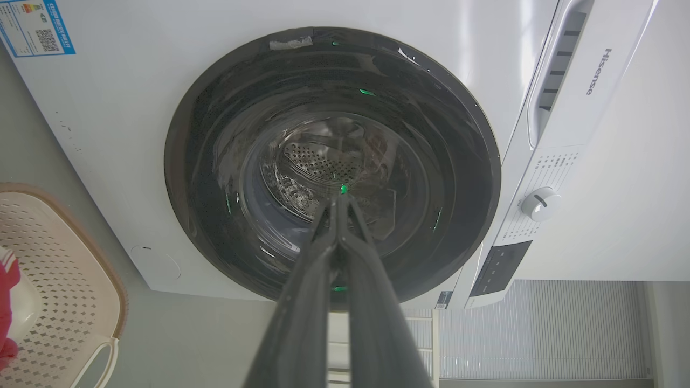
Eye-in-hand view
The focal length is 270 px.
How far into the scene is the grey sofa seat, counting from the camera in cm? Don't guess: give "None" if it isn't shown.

None

